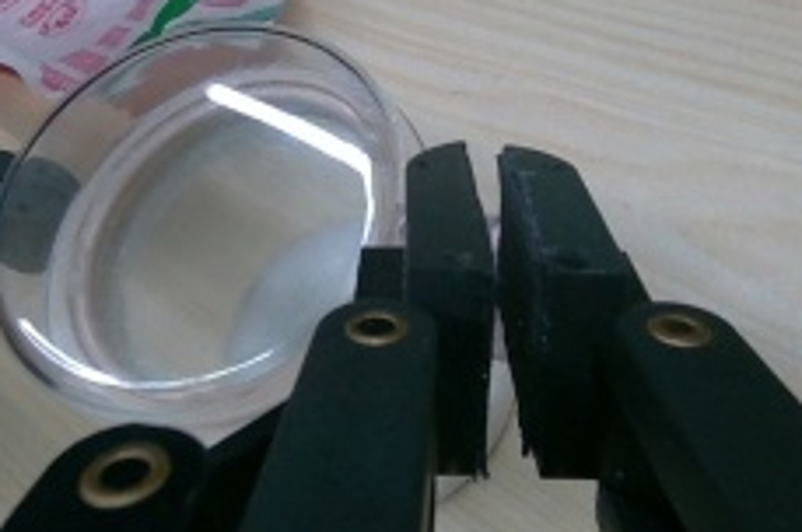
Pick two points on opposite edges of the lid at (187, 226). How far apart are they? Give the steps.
True size ≈ 7.4 cm
Opposite edges: (64, 392), (322, 47)
Size in pixels = √((322 − 64)² + (392 − 47)²) = 431 px
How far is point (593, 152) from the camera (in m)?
0.24
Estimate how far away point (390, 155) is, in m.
0.14
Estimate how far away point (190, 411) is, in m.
0.12
